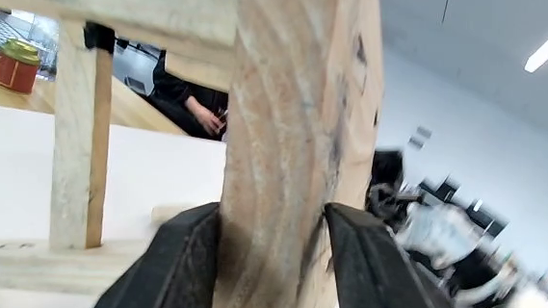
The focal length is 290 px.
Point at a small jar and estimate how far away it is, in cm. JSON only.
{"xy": [18, 63], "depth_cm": 45.5}
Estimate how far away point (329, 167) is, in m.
0.093
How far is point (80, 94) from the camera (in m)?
0.121
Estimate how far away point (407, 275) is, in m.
0.061
